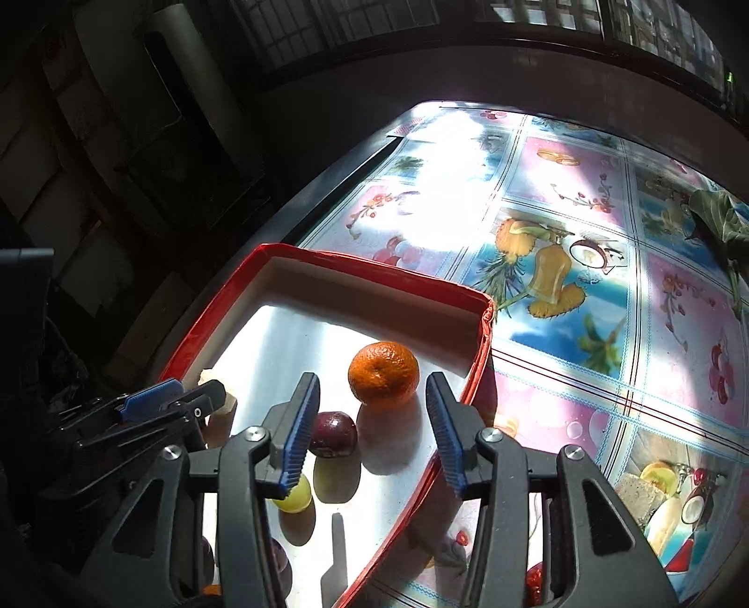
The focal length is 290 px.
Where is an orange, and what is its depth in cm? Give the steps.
Position in the image: (383, 372)
Endpoints: (348, 374), (419, 374)
Span in the image = 419 − 348 = 71 px
Actual span ≈ 3.5 cm
Distance from the camera = focal length × actual span ÷ span in the image = 290 × 3.5 ÷ 71 = 14.3 cm
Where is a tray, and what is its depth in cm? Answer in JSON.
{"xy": [295, 311], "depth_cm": 21.6}
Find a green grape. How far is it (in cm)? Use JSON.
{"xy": [297, 501], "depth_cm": 11.9}
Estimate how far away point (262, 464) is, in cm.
6.7
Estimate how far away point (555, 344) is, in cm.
14.6
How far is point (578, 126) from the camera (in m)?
0.256
